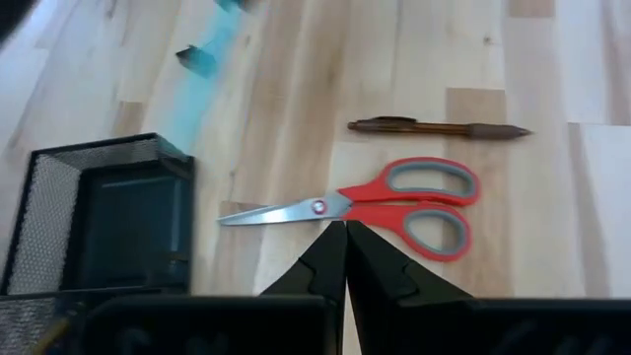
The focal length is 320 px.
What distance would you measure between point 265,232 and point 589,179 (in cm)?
24.1

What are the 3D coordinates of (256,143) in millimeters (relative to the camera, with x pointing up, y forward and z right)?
(32, 271, -52)

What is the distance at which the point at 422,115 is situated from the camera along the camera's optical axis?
10.26 inches

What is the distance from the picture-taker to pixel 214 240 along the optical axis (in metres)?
0.25

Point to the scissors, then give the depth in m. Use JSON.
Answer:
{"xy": [394, 201], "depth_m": 0.240}

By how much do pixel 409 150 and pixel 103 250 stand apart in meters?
0.26

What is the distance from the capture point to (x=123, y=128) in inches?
11.48

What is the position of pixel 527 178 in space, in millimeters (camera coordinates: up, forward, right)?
(1, 235, 156)

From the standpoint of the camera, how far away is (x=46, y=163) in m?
0.24

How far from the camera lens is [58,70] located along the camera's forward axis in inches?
12.75

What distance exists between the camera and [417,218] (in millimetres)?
235

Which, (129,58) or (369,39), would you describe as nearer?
(369,39)

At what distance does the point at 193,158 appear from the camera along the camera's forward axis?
0.27 m

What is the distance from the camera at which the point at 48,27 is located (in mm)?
346

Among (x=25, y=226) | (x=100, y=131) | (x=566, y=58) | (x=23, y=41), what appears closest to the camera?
(x=25, y=226)

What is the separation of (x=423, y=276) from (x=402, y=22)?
286mm

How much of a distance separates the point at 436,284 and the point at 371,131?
0.683 feet

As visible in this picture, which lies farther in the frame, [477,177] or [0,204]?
[0,204]
